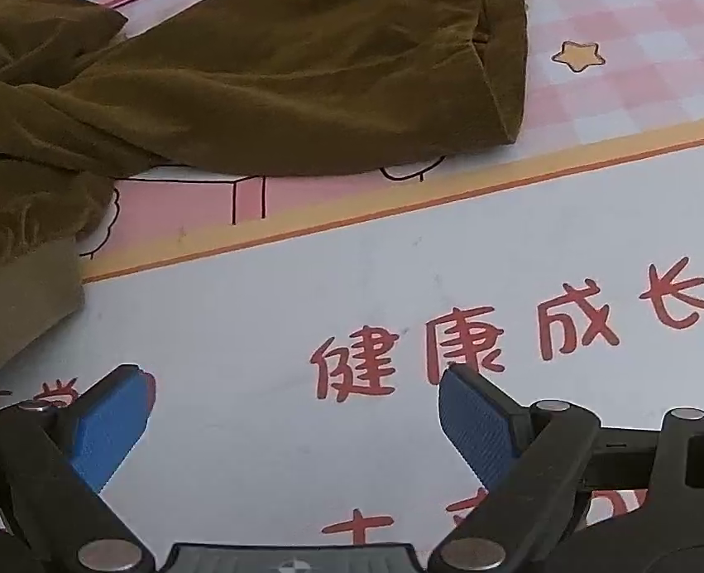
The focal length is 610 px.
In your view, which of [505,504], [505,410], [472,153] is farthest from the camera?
[472,153]

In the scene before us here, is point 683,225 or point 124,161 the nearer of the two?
point 683,225

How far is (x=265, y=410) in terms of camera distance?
0.202 m

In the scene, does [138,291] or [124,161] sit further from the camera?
[124,161]

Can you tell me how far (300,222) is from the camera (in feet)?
0.819

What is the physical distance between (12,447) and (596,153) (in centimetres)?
22.5

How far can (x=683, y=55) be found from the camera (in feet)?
0.822

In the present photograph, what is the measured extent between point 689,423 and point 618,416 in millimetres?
89

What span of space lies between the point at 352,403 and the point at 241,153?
0.435 feet

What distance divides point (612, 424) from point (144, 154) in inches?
9.60

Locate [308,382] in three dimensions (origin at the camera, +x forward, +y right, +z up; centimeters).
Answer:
(20.5, -1.4, -3.2)

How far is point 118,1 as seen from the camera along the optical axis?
44.7cm

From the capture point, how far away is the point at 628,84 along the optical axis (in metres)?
0.248

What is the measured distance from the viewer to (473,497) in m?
0.169

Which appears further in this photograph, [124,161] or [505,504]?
[124,161]

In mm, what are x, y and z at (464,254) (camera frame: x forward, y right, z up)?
(219, 40, 11)

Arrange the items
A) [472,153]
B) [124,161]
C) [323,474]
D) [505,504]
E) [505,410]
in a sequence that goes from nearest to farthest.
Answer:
[505,504], [505,410], [323,474], [472,153], [124,161]

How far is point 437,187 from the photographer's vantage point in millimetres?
241

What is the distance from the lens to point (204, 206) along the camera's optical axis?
270 mm

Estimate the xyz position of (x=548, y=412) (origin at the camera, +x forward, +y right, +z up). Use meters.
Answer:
(0.095, 0.032, -0.021)

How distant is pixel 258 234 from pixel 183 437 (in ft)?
0.296

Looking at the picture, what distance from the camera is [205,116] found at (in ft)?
0.893

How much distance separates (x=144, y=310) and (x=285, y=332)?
0.065m
